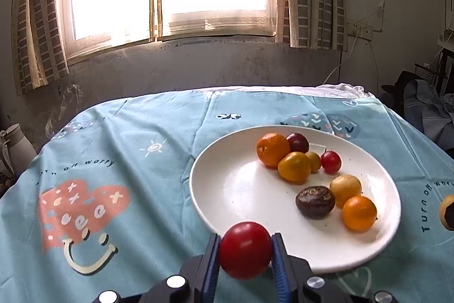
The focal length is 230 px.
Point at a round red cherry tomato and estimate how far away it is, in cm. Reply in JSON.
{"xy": [245, 246], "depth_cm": 10.6}
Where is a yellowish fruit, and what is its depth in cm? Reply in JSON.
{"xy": [346, 186], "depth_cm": 23.8}
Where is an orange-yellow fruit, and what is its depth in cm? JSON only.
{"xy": [358, 212], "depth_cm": 21.1}
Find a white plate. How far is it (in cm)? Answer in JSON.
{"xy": [233, 189], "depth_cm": 27.9}
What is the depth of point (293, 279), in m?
0.08
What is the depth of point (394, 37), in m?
0.92
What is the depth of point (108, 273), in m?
0.18
